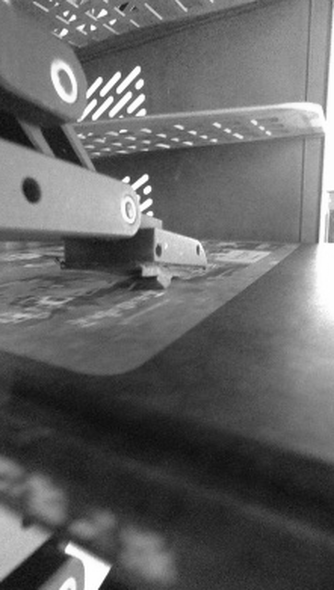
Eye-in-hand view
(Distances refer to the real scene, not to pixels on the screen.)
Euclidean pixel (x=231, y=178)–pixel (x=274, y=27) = 9.6 centimetres
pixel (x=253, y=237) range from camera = 24.5 centimetres
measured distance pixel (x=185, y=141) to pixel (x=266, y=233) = 8.7 centimetres
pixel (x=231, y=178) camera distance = 24.2 centimetres
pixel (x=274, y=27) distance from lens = 20.7 centimetres
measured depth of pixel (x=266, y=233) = 24.0 centimetres
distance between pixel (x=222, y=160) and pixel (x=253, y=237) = 6.2 centimetres
